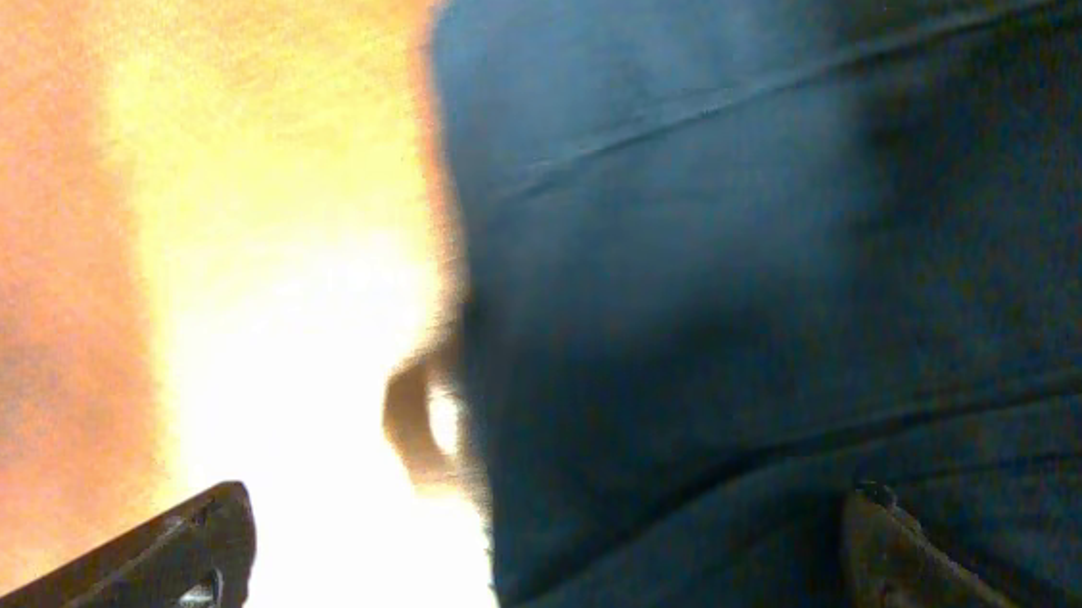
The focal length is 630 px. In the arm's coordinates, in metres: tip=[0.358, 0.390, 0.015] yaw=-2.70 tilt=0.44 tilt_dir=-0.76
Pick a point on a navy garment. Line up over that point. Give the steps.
Navy garment: pixel (806, 167)
Spot straight below the gripper: (562, 491)
Error right in the picture ~ 0.043 m
Error up in the picture ~ 0.060 m
Picture right, in the arm's axes = (cos(yaw), sin(yaw)) = (cos(-2.70), sin(-2.70)) = (-0.904, -0.427)
Picture up, in the arm's axes = (-sin(yaw), cos(yaw)) = (0.427, -0.904)
Move = error right * picture right + error up * picture up = 0.043 * (-0.904, -0.427) + 0.060 * (0.427, -0.904) = (-0.013, -0.073) m
New position = tip + move = (0.358, 0.390) + (-0.013, -0.073) = (0.345, 0.317) m
Length of the move = sqrt((-0.013)**2 + (-0.073)**2) = 0.074 m
Lined up to begin with (within 0.02 m)? 0.074 >= 0.02, so no
